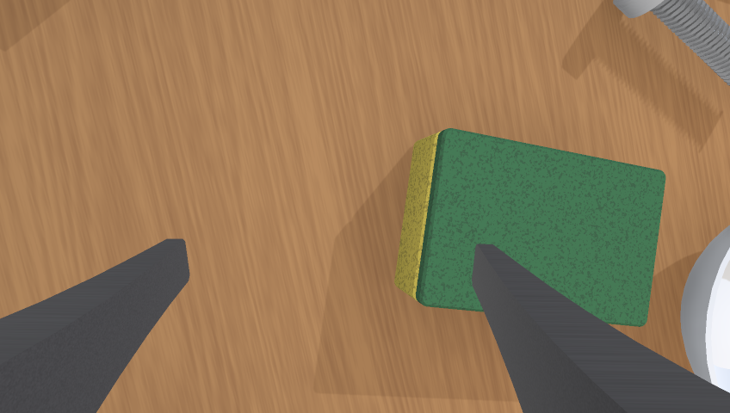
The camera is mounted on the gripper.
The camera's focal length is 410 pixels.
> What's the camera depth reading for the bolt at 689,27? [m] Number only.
0.19
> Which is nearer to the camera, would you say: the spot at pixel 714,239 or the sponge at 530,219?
sponge at 530,219
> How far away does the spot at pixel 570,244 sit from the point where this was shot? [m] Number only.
0.16
